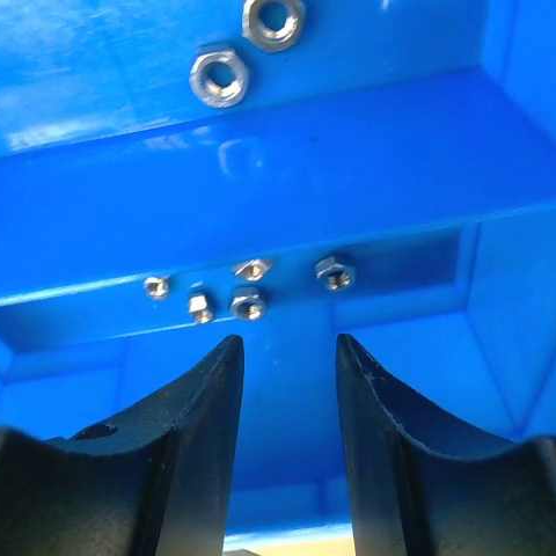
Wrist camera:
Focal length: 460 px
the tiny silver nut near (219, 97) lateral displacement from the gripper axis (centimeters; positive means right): -1.7
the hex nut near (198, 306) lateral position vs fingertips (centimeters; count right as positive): -3.4
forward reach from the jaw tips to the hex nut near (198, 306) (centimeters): 2.2
